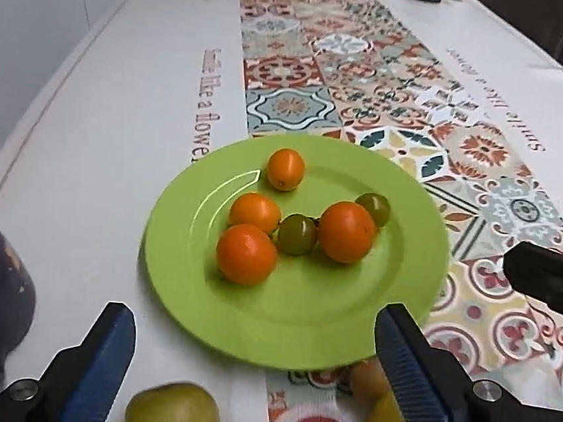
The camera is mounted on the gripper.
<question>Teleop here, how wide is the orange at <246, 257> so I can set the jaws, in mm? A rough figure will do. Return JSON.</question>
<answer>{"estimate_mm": 38}</answer>
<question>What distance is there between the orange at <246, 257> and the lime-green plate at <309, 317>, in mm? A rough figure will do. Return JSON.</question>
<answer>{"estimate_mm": 55}</answer>
